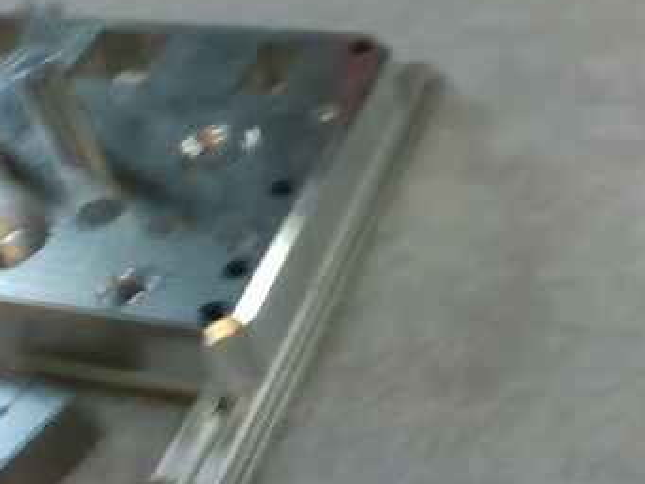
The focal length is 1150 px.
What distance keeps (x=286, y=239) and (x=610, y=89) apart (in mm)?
198

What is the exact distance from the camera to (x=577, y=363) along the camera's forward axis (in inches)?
16.54

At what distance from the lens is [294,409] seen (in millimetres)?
430

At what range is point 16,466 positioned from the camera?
0.408 m

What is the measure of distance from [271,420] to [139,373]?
5.1 cm

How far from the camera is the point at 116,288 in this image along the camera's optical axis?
41.8 centimetres

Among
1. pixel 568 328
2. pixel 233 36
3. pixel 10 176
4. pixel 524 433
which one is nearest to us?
pixel 524 433

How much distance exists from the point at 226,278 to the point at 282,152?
2.87 inches

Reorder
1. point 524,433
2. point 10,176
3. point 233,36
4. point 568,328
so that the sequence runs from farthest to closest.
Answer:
point 233,36 → point 10,176 → point 568,328 → point 524,433

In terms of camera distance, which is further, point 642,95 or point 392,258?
point 642,95

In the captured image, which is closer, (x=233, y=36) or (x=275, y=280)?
(x=275, y=280)

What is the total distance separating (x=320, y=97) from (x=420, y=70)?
8.6 cm

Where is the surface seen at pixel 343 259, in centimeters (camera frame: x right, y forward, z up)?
(0.8, 46.9, -0.7)

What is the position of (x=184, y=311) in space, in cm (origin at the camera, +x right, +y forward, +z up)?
(-4.8, 40.2, -2.4)

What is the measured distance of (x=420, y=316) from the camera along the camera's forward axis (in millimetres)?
454

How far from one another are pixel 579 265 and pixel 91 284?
0.189 m

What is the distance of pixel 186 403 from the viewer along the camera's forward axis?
44.2cm

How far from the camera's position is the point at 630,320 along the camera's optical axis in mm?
431

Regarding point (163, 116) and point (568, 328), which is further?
point (163, 116)

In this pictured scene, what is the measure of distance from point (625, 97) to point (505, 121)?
0.056 metres

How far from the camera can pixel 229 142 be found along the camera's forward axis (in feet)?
1.548

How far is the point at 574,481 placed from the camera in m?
0.383

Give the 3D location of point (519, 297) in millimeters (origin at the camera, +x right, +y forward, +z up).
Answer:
(78, 451, -22)
